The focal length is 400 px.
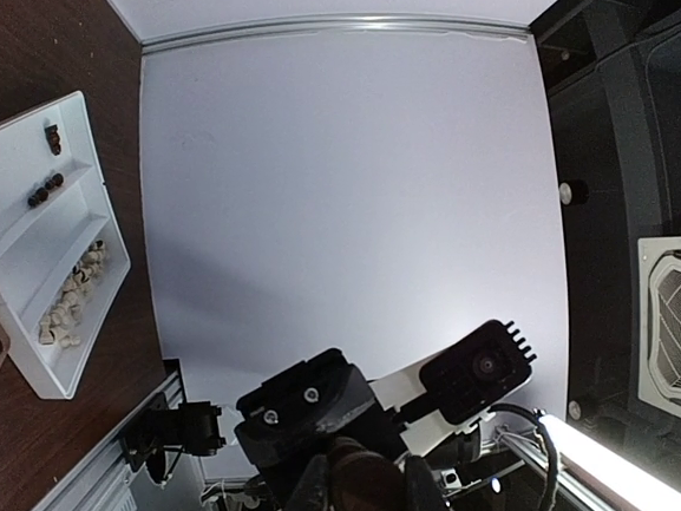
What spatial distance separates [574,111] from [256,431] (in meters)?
3.19

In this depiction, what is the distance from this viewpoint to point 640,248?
175.7 cm

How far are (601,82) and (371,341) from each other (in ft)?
8.49

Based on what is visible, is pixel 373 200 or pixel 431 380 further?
pixel 373 200

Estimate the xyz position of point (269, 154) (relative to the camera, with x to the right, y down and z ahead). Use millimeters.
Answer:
(-151, -214, 816)

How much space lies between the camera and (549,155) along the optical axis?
0.87 m

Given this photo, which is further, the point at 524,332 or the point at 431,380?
the point at 524,332

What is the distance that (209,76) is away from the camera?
806 millimetres

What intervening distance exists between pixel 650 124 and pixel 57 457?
272.5 centimetres

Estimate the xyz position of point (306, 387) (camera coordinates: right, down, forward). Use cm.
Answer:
(-1.7, 6.2, 18.1)

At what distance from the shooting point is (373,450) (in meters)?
0.17

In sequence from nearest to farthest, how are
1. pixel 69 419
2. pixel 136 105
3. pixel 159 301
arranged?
pixel 69 419
pixel 136 105
pixel 159 301

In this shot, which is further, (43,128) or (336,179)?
(336,179)

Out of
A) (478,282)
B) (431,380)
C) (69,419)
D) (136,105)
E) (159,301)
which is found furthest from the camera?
(478,282)

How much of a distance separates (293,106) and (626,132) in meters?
2.19

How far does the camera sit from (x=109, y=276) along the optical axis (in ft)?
1.68

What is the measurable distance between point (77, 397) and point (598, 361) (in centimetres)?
292.9

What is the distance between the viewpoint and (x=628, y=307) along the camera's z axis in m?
2.08

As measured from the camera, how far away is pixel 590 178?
7.879 feet

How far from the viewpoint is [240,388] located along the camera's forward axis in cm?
80.3

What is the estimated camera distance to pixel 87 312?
0.44 m

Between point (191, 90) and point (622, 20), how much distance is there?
8.368 feet

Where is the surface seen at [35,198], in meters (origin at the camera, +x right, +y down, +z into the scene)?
(-0.346, -0.066, 0.360)
